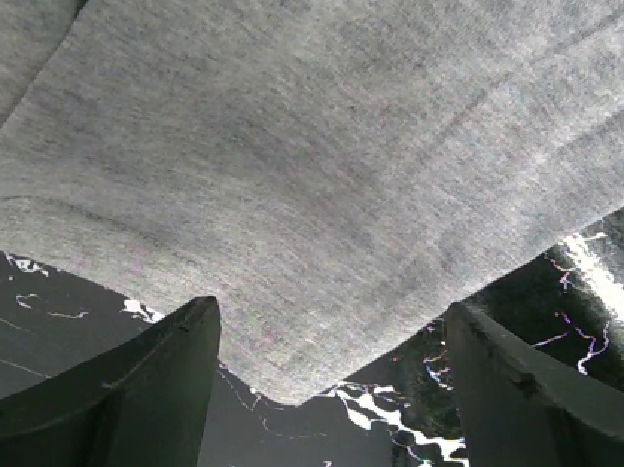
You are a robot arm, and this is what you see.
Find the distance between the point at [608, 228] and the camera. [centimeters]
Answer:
16.2 cm
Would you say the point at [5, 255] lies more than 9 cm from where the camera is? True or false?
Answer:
true
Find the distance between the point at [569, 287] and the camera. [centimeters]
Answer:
17.8 cm
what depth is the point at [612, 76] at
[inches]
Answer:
5.2 in
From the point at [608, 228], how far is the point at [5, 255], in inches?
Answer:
7.1 in
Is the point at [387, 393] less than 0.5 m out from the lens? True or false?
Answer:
true
